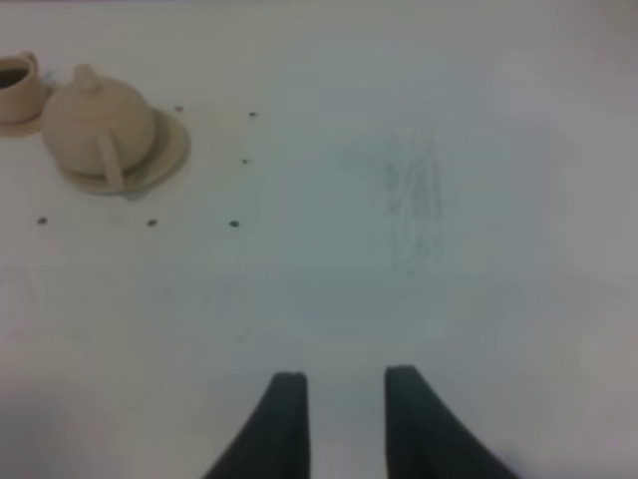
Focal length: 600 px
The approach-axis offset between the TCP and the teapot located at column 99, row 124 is 14 inches.
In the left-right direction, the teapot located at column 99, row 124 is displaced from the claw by 7 inches left.
